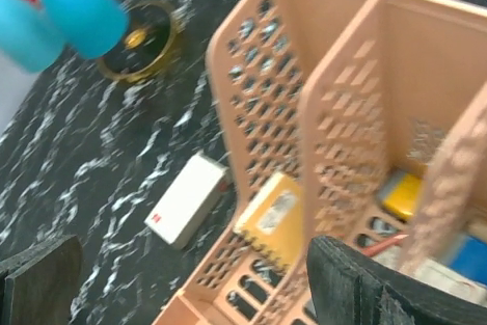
> From what you can see, is the small white box at pixel x=201, y=182 too wide to fit between fingers opened to 30 millimetres? Yes or no?
yes
> the move from the small white box at pixel x=201, y=182 to the notebook at pixel x=270, y=222 in camera left/right, up/down, forward/back?
right by 74 millimetres, then down by 45 millimetres, then back by 96 millimetres
